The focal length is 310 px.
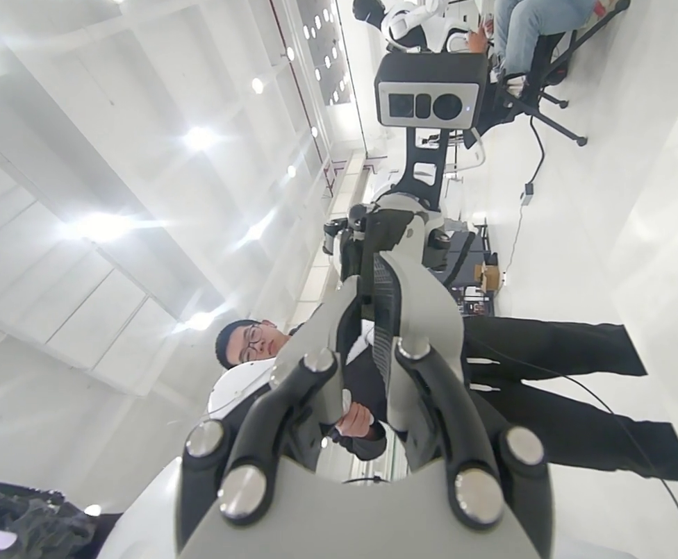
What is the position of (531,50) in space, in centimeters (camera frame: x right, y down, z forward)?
(102.5, -121.4, 153.3)

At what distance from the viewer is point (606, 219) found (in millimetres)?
1593

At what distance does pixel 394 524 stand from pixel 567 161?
8.761 ft

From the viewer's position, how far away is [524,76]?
1629mm

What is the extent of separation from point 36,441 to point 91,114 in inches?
101.00

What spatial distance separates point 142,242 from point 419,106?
3468mm

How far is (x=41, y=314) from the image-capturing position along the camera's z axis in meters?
2.47

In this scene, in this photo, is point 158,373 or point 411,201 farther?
point 158,373

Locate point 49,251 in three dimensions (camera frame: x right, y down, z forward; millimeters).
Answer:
(-2146, -212, 2511)

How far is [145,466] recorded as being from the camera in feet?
10.30

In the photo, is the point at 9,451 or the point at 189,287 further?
the point at 189,287

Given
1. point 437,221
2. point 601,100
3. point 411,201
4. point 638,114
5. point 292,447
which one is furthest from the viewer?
point 601,100

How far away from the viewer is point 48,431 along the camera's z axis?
2.56m

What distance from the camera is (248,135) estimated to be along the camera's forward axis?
13.853 feet

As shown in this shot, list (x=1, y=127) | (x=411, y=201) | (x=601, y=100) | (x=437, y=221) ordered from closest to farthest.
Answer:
(x=437, y=221)
(x=411, y=201)
(x=601, y=100)
(x=1, y=127)

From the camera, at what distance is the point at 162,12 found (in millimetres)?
3170

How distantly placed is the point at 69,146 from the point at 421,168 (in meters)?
3.38

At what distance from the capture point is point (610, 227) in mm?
1558

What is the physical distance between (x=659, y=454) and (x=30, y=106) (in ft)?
12.55

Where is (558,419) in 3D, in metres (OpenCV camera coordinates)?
(0.529, 0.337, 0.707)

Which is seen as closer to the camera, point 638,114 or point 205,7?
point 638,114

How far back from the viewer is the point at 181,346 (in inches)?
135.10

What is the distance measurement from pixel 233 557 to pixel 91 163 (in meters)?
3.53
